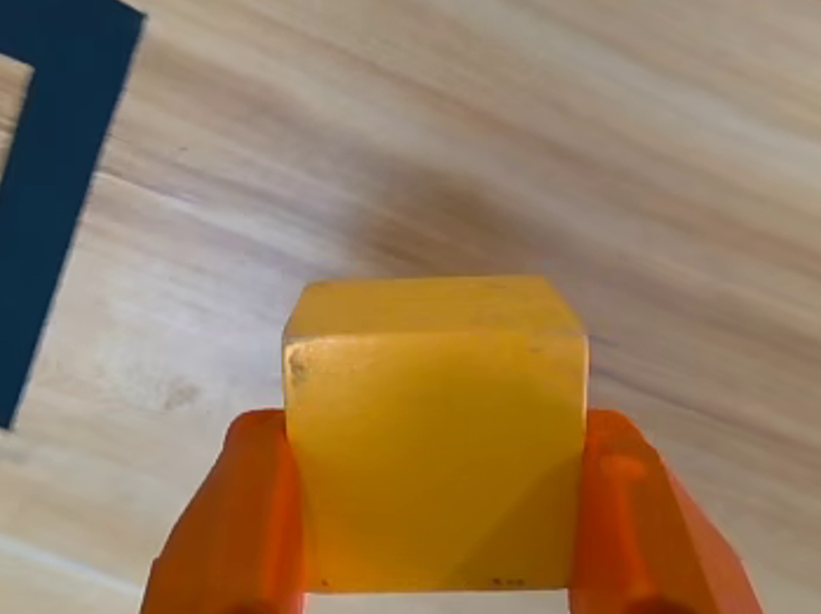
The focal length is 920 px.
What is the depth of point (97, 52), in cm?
19.7
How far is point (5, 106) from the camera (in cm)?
20.0
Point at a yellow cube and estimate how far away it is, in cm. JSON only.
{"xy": [432, 390], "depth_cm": 12.6}
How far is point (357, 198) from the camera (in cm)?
20.5
